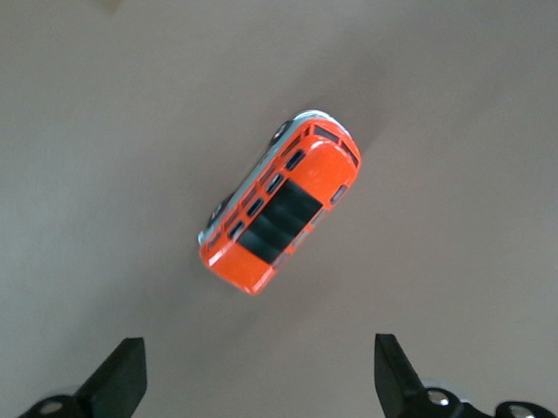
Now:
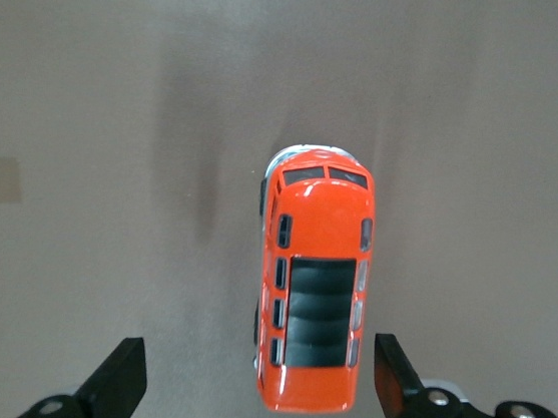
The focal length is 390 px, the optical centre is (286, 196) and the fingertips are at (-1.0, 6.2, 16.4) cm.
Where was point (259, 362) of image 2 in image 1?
[215, 229]
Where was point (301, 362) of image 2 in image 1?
[246, 245]
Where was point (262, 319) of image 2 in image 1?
[239, 203]
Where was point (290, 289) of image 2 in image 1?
[273, 197]
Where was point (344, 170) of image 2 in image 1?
[349, 149]
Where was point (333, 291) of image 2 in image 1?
[297, 214]
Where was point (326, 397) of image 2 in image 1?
[244, 276]
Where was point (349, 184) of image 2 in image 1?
[348, 158]
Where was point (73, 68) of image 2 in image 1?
out of view
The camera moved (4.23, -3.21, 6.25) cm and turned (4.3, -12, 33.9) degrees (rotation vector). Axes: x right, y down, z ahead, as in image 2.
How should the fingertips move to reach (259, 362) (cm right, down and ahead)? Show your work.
Match in image 1: (215, 229)
Lens distortion: small
Without the rotation = (215, 229) rotated by (-4.3, 12, -33.9) degrees = (331, 267)
Disparity in y = 267 - 362 = -95 px
Pixels from centre = 267 - 196 = 71 px
Depth = (focal length * move down - pixels from centre * move ahead) / disparity = (390 * (-3.21) - 71 * 6.25) / (-95) = (-1251.9 - 443.75) / (-95) = -1695.65 / (-95) = 17.8 cm
Right of the camera = (x - centre x) * depth / focal length = (259 - 286) * 17.8 / 390 = -1.2 cm
Down from the camera = (y - centre y) * depth / focal length = (362 - 196) * 17.8 / 390 = 7.6 cm
From the fingertips = (right, down, depth) - fingertips = (-1.2, 7.6, 17.8) - (-1.0, 6.2, 16.4) = (-0.2, 1.4, 1.4) cm
Would closing now pinch that exact spot? maybe
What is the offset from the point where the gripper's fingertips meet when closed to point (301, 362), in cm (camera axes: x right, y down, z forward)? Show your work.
Match in image 1: (246, 245)
Lens distortion: small
Without the rotation = (246, 245) rotated by (-4.3, 12, -33.9) degrees = (367, 265)
Disparity in y = 265 - 362 = -97 px
Pixels from centre = 265 - 196 = 69 px
Depth = (focal length * move down - pixels from centre * move ahead) / disparity = (390 * (-3.21) - 69 * 6.25) / (-97) = (-1251.9 - 431.25) / (-97) = -1683.15 / (-97) = 17.4 cm
Right of the camera = (x - centre x) * depth / focal length = (301 - 286) * 17.4 / 390 = 0.7 cm
Down from the camera = (y - centre y) * depth / focal length = (362 - 196) * 17.4 / 390 = 7.4 cm
From the fingertips = (right, down, depth) - fingertips = (0.7, 7.4, 17.4) - (-1.0, 6.2, 16.4) = (1.7, 1.2, 1.0) cm
Would closing now pinch that exact spot? maybe
